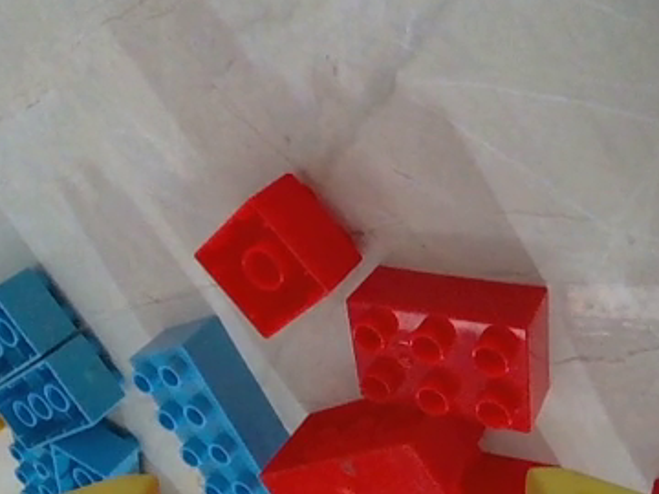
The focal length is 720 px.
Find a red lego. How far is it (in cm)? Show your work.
Position in the image: (282, 255)
Edge pixels: (229, 297), (328, 212)
Span in pixels = sqrt((328 - 229)**2 + (297 - 212)**2) = 130 px
Real span ~ 3.7 cm
Distance = focal length * real span / span in pixels = 720 * 3.7 / 130 = 20.5 cm
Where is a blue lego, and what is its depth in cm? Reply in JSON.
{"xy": [193, 370], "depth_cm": 23.6}
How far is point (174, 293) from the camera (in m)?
0.252
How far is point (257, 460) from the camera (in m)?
0.243
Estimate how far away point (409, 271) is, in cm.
19.6
